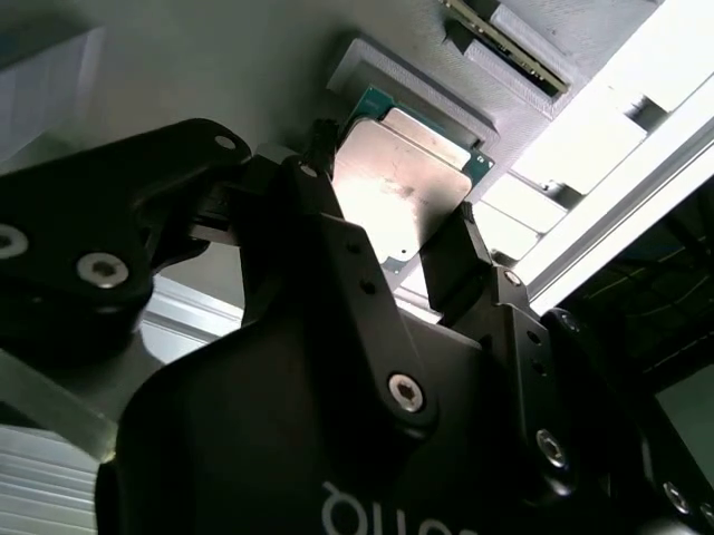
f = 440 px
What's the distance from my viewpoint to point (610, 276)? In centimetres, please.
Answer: About 124.5 centimetres.
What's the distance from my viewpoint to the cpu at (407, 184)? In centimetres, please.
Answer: About 14.1 centimetres.
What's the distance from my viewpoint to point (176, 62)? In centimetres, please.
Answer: About 14.2 centimetres.
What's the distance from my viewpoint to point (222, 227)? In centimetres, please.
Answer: About 10.8 centimetres.
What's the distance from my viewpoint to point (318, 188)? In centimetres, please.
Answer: About 10.7 centimetres.
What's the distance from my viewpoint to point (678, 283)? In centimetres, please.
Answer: About 126.9 centimetres.
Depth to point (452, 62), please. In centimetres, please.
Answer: About 14.1 centimetres.
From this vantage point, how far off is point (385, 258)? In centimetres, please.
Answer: About 15.9 centimetres.
